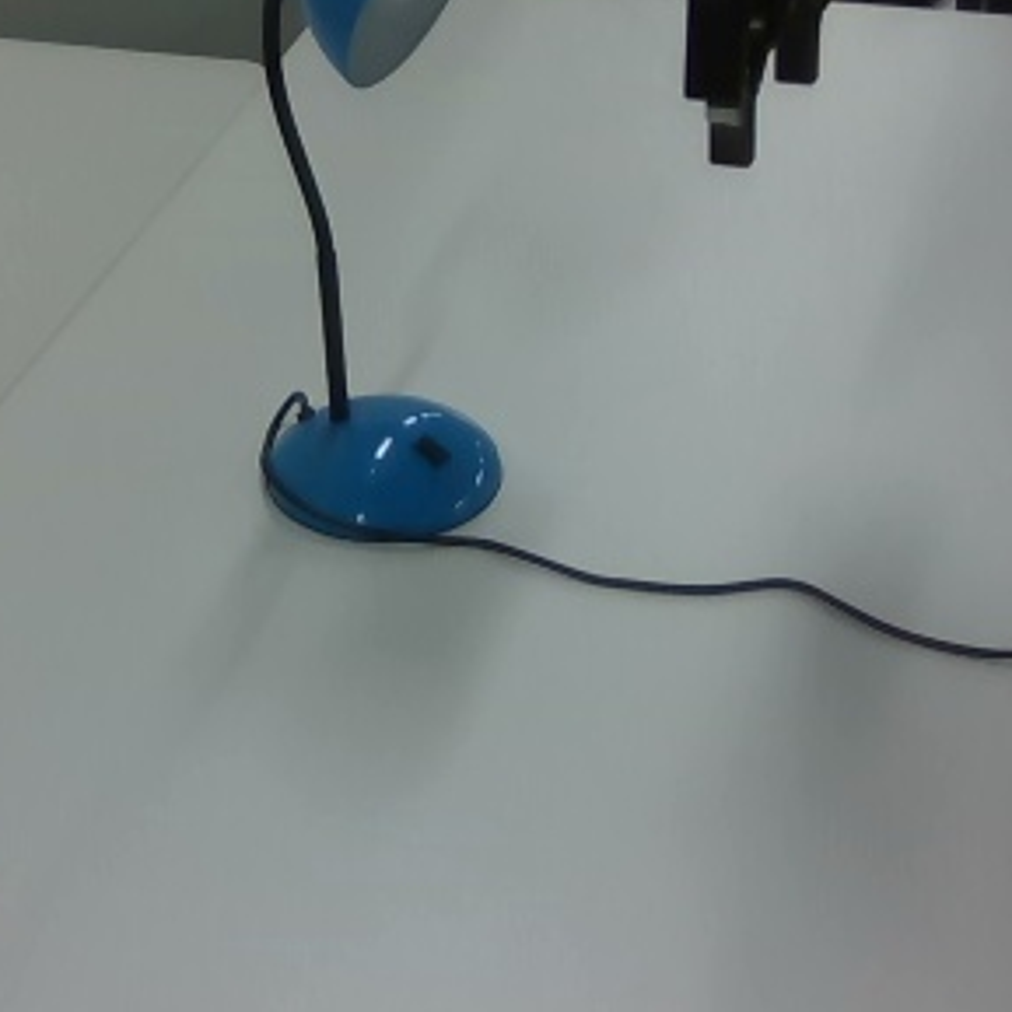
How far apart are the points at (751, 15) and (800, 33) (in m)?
0.089
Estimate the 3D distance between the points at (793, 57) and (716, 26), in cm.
13.2
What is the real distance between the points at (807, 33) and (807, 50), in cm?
1.0
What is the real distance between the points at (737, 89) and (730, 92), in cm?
0.5
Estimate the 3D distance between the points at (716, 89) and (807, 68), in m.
0.118
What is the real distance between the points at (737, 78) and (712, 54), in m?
0.017
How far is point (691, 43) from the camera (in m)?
0.998
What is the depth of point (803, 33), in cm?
109.1
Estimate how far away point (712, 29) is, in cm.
99.0
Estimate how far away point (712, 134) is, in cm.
103.8
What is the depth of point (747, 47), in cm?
101.8
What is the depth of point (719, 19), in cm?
98.6
